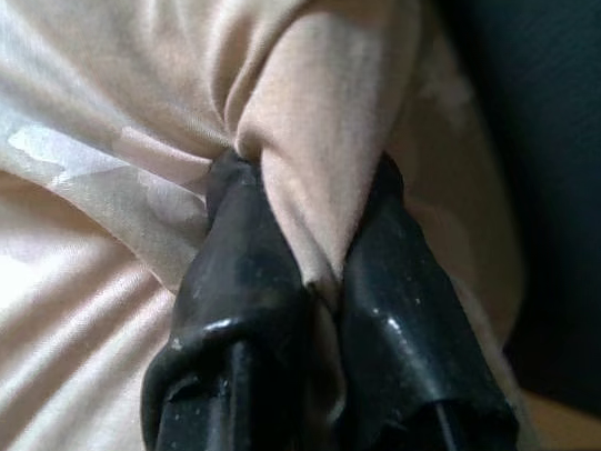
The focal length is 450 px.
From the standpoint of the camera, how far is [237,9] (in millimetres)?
62

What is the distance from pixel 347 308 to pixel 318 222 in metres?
0.012

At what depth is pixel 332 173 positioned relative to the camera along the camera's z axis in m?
0.063

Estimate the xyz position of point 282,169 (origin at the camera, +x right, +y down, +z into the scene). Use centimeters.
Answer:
(-0.2, -0.8, 6.1)

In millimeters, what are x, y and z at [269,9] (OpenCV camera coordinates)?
(-4, -30, 60)

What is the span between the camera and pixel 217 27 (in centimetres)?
6.5

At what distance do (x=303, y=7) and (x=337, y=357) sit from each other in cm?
4.9

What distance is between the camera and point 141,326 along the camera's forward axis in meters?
0.083

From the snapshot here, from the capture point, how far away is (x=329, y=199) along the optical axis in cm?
6.1

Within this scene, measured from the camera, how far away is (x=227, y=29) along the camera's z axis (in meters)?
0.065

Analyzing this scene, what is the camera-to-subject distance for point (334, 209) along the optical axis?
0.198ft

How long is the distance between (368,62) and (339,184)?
0.73 inches

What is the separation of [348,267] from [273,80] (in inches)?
1.14

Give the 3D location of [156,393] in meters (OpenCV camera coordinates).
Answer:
(-0.020, 0.024, 0.063)

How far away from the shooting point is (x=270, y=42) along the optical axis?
0.061 metres

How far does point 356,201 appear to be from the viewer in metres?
0.063
